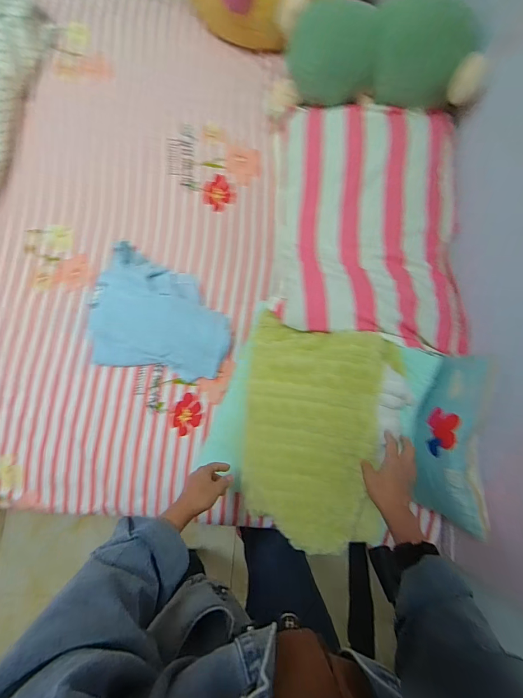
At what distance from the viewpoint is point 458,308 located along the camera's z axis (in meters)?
0.82

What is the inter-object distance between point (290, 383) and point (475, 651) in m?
0.45

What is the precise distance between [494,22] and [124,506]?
5.927ft

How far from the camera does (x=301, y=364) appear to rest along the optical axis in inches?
28.00

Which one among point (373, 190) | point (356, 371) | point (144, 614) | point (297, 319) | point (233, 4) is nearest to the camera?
point (144, 614)

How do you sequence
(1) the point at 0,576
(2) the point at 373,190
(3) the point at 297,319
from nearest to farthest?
(3) the point at 297,319 → (2) the point at 373,190 → (1) the point at 0,576

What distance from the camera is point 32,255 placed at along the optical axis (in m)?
0.93

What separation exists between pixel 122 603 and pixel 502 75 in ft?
5.33

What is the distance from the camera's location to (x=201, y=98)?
101.1cm

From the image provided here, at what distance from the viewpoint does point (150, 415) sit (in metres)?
0.87

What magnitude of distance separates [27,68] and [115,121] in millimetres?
262

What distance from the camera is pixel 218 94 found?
101.2 cm

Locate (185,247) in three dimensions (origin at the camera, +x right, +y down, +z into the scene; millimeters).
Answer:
(-206, -275, 949)

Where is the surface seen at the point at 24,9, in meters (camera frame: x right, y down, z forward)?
(-0.622, -0.890, 0.915)

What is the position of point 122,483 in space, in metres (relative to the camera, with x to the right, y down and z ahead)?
(-0.336, 0.324, 0.844)

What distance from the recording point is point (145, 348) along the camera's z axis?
87.4 cm

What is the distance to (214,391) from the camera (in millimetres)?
873

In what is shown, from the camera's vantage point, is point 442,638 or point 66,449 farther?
point 66,449

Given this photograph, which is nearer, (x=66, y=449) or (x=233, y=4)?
(x=66, y=449)

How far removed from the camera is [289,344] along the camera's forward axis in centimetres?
73.7

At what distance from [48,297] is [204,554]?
99.8cm

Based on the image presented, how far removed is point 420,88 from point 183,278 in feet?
2.48

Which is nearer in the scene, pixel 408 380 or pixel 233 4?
pixel 408 380
